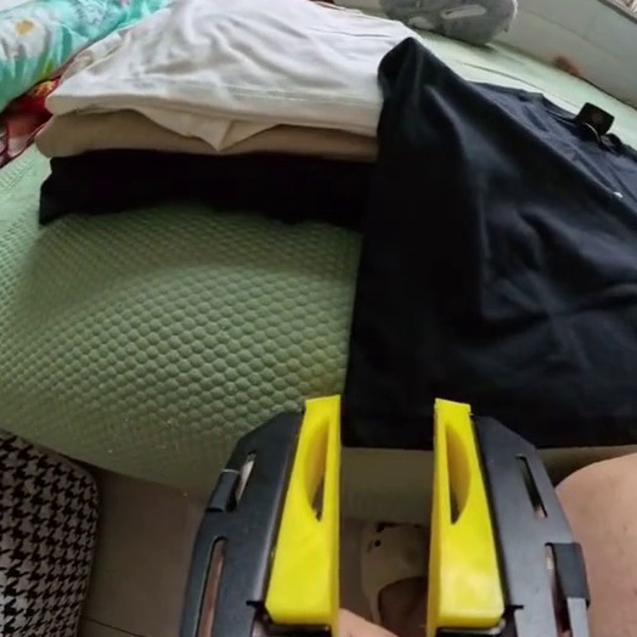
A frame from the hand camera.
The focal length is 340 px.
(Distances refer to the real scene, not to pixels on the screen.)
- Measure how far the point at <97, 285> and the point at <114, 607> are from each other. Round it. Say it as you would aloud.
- Twenty-six inches.
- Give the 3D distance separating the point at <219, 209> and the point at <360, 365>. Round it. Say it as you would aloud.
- Six inches.
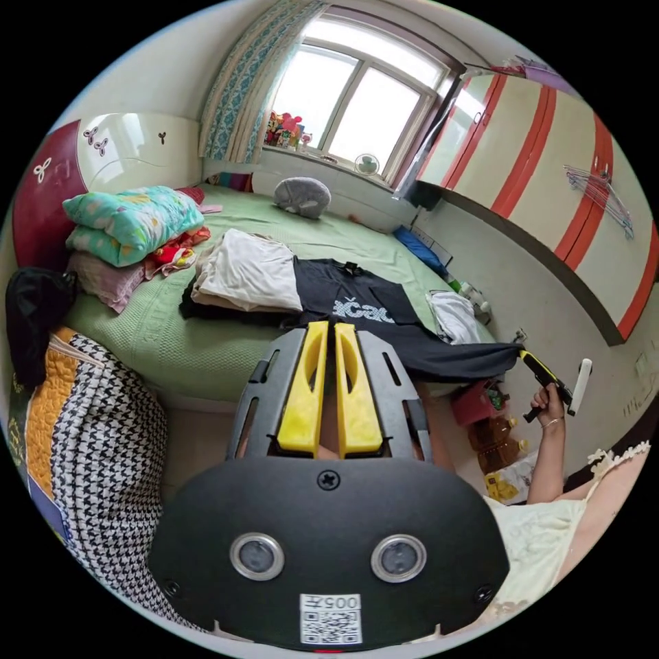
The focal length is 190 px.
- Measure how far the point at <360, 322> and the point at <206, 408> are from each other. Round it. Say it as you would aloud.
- Thirty-one inches.
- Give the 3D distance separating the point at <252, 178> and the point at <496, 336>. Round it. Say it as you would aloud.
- One hundred five inches.
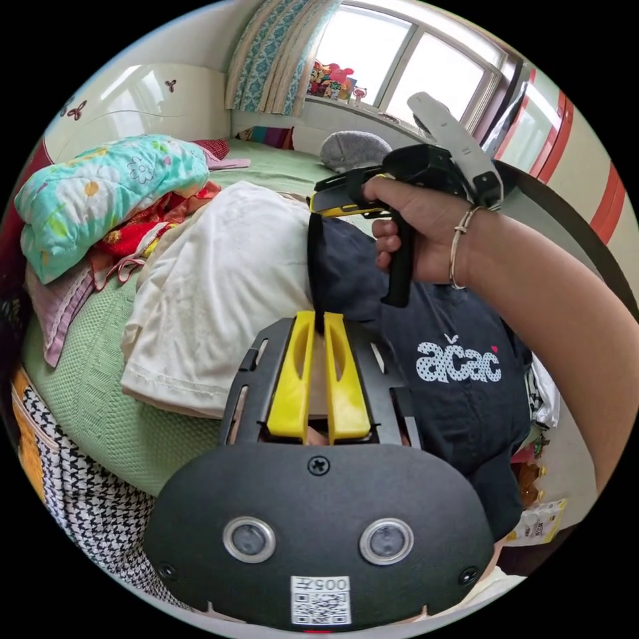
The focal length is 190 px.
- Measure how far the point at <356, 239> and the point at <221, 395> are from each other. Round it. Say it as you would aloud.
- Thirteen inches.
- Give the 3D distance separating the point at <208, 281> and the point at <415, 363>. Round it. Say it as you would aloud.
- Fourteen inches.
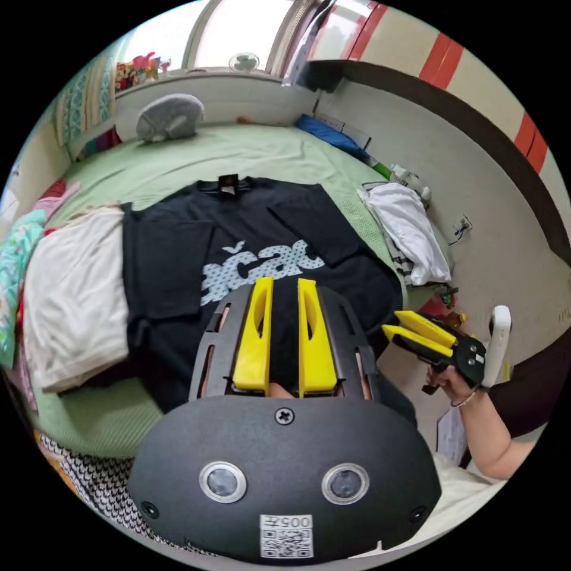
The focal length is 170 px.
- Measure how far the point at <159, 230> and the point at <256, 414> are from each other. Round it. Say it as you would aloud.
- Eighteen inches.
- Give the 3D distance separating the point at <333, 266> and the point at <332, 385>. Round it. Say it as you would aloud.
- Fourteen inches.
